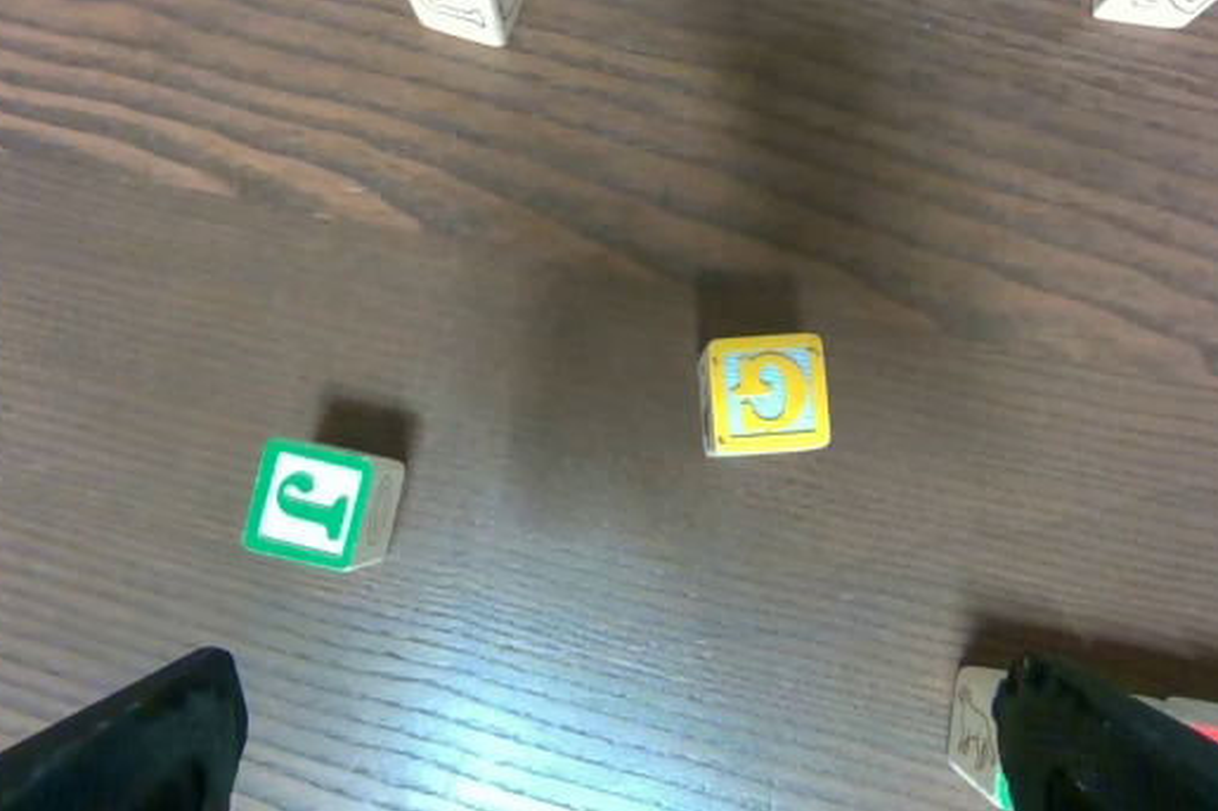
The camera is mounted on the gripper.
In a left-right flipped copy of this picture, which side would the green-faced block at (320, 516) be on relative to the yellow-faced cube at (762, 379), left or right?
Right
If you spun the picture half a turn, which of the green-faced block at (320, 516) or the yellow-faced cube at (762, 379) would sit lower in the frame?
The yellow-faced cube
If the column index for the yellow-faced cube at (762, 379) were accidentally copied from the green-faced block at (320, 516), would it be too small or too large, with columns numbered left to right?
Too small
